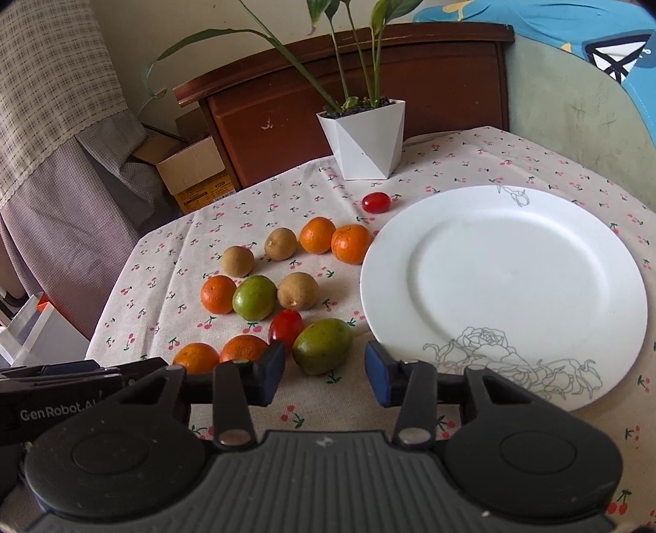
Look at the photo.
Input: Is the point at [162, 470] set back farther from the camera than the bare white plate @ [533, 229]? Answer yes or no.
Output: No
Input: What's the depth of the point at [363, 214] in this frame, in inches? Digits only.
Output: 11
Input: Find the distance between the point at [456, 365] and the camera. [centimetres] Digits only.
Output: 14
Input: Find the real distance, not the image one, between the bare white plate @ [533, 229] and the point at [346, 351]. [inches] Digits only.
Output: 7
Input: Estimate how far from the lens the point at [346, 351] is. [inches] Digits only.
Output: 6
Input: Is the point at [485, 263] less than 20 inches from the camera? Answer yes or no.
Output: Yes
